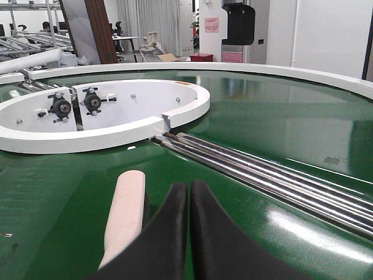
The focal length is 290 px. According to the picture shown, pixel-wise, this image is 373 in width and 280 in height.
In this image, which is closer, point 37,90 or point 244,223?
point 244,223

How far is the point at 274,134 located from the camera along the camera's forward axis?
670 millimetres

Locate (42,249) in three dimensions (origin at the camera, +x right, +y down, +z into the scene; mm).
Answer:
(-174, 144, 343)

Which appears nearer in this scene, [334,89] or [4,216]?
[4,216]

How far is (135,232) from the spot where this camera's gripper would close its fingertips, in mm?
185

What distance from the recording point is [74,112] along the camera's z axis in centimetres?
104.9

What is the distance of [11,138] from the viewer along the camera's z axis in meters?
0.59

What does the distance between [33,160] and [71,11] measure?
72.64 inches

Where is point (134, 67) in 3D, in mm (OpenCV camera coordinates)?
(-309, -366, 1669)

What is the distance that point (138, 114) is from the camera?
1136mm

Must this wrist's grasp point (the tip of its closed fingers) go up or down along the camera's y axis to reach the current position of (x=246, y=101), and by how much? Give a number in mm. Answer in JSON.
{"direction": "up", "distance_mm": 124}

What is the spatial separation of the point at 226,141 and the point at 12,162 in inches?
17.41

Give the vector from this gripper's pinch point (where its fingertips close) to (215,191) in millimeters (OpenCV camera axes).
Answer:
(44, 67, 326)

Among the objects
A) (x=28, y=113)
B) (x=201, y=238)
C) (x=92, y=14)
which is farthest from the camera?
(x=92, y=14)

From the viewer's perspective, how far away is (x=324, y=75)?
1.13 meters

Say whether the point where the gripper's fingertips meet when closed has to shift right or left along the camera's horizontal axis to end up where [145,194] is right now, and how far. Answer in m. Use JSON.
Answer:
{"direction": "left", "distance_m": 0.052}

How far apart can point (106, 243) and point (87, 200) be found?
182 millimetres

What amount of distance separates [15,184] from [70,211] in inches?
5.85

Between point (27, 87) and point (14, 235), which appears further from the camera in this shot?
point (27, 87)

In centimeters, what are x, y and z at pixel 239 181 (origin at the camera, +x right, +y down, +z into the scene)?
(8.7, 8.6, 47.6)

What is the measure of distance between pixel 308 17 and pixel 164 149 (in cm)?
337.5

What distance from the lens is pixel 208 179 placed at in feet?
1.59

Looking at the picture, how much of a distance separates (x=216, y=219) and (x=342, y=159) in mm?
536

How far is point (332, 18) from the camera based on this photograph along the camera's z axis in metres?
3.18

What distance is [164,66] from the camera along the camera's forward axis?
5.483 feet

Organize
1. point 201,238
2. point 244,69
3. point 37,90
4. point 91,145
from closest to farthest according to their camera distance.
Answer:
point 201,238 < point 91,145 < point 37,90 < point 244,69

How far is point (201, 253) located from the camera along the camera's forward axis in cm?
7.5
